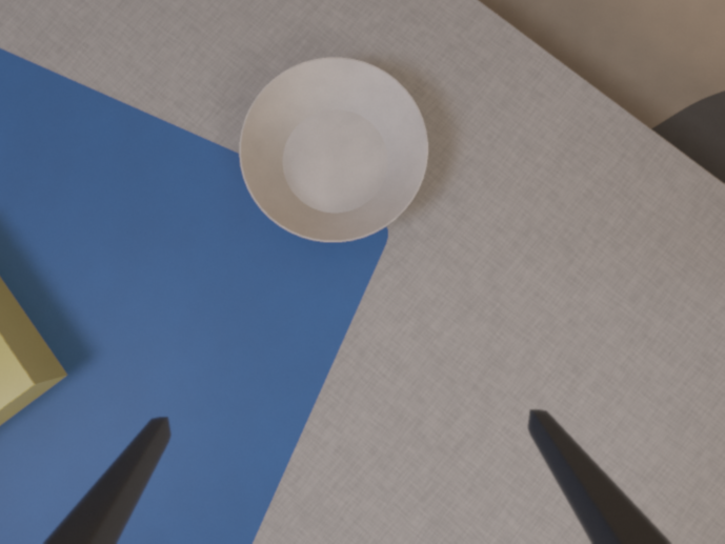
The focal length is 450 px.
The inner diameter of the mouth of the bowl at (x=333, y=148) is 123 mm.
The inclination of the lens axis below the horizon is 87°.
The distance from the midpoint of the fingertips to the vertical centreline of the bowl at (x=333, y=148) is 128 mm.
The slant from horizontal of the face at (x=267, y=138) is 50°.
